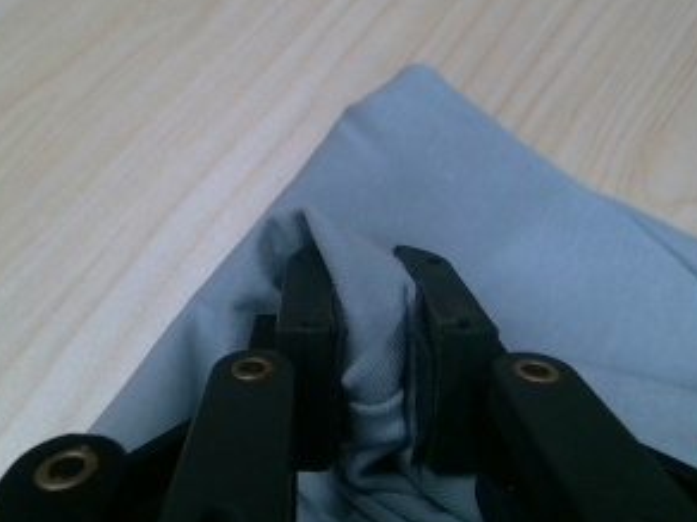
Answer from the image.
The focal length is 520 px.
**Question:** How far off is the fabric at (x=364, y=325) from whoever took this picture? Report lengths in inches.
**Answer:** Close to 3.4 in.

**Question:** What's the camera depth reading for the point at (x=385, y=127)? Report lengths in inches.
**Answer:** The depth is 5.3 in.

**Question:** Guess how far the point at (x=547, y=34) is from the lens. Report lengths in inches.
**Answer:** That's 6.7 in.

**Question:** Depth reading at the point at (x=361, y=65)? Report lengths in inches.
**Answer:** Roughly 6.7 in.

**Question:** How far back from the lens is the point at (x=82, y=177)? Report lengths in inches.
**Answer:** I'd estimate 6.1 in.

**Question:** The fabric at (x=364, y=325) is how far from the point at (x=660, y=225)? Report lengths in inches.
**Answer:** Around 4.0 in.

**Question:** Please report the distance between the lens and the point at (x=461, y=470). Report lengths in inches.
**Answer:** About 3.1 in from the camera.

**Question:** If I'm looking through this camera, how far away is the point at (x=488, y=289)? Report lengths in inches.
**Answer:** 4.5 in or so.

